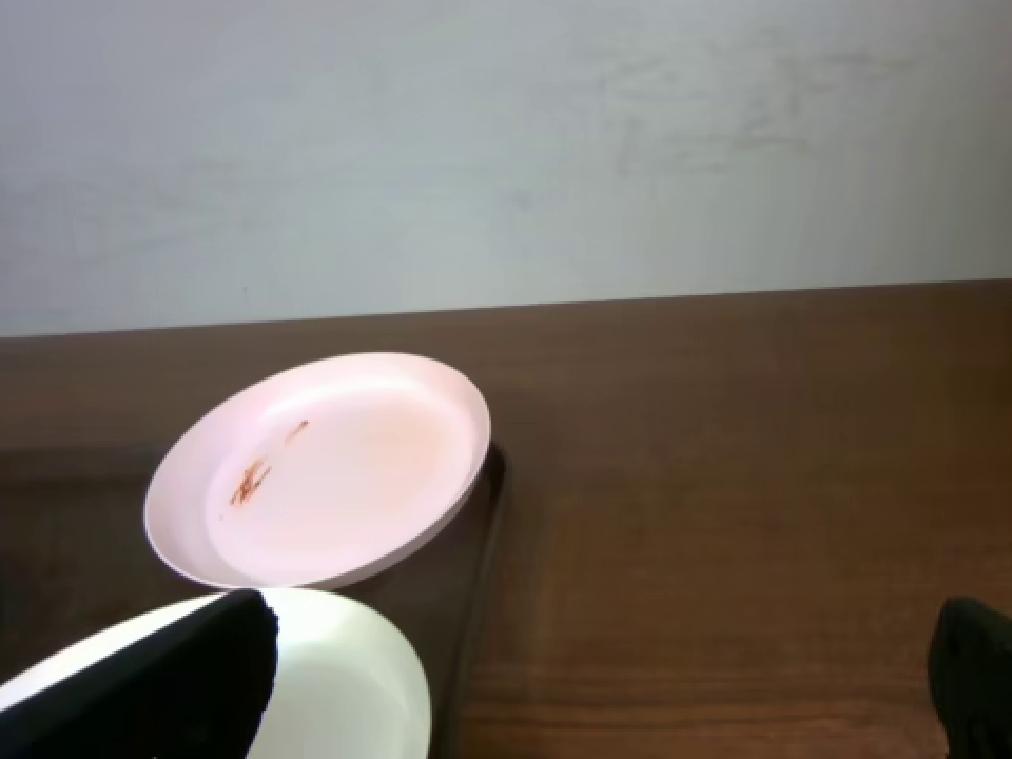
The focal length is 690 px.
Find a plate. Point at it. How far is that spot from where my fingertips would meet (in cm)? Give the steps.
Where the fingertips would meet: pixel (597, 628), depth ≈ 9.5 cm
Plate: pixel (317, 477), depth ≈ 39.9 cm
Ahead = object depth - fingertip depth = 39.9 - 9.5 = 30.4 cm
Right of the fingertips ≈ -16.5 cm
Down from the fingertips ≈ 2.4 cm
Distance = sqrt(ahead^2 + right^2 + down^2) = sqrt(30.4^2 + (-16.5)^2 + 2.4^2) = 34.7 cm
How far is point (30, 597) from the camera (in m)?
0.343
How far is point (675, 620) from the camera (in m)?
0.306
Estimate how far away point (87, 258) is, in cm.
61.2
